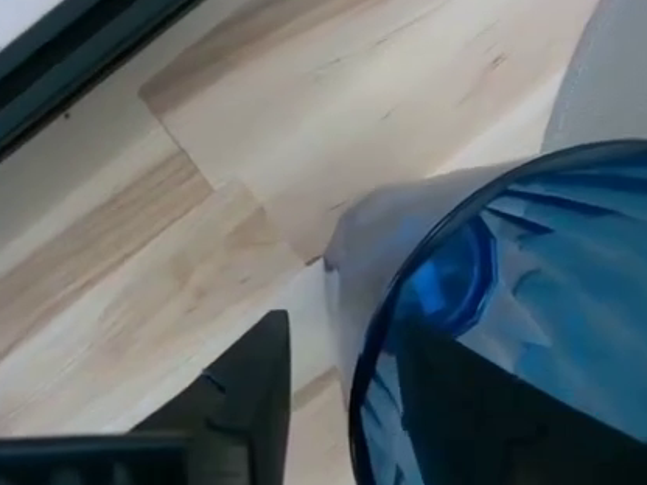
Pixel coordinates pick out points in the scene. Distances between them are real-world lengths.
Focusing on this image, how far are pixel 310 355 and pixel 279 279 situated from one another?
3.3cm

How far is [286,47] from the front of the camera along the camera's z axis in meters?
0.176

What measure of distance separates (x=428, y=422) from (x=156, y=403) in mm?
135

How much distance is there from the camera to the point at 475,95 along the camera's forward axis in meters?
0.189

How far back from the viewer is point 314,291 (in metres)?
0.192

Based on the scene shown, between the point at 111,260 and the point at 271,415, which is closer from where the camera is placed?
the point at 271,415

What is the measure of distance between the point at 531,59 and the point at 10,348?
0.721ft

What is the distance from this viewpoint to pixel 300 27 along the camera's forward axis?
0.175 meters

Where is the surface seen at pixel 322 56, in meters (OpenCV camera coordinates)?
(-0.001, -0.066, 0.178)

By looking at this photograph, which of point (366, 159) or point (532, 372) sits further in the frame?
point (366, 159)

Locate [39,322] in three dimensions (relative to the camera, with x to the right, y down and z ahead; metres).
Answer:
(-0.103, 0.029, 0.178)

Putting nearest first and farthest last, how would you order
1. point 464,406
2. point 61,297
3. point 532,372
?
point 464,406 → point 532,372 → point 61,297

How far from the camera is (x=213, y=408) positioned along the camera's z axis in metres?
0.065

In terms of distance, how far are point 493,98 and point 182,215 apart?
0.123 metres

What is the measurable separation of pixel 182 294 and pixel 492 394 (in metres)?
0.136

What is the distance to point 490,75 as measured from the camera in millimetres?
189

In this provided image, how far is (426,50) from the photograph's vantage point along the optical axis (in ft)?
0.602

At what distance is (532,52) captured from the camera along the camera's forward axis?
190 millimetres

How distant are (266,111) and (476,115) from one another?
3.08 inches

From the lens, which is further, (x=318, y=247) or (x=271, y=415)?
(x=318, y=247)

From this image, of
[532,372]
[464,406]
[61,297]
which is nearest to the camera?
[464,406]

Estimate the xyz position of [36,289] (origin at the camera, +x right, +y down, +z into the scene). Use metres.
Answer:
(-0.103, 0.017, 0.176)

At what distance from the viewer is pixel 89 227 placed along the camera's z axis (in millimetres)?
175
